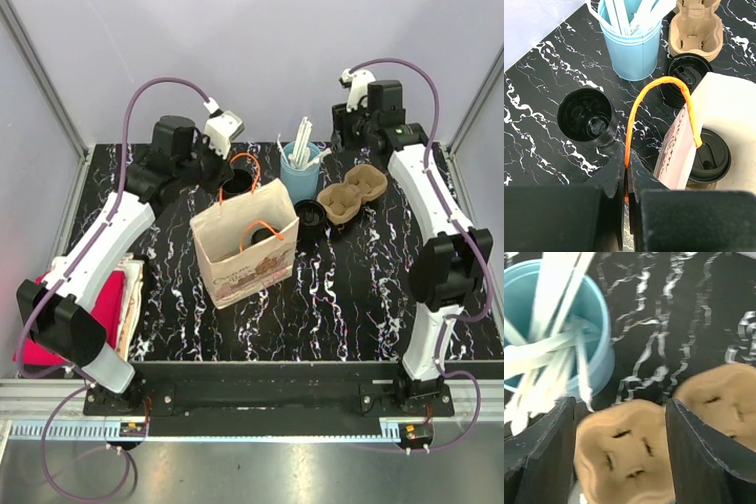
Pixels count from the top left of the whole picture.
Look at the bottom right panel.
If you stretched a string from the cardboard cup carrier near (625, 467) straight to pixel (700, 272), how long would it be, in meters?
My estimate is 0.255 m.
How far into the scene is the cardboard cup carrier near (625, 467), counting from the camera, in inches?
About 14.5 in.
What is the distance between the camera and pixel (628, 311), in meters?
It's 0.413 m away.
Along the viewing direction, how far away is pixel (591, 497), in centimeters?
32.4 cm or so.
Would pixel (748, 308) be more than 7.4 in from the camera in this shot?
Yes.
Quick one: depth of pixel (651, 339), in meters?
I'd estimate 0.410 m.
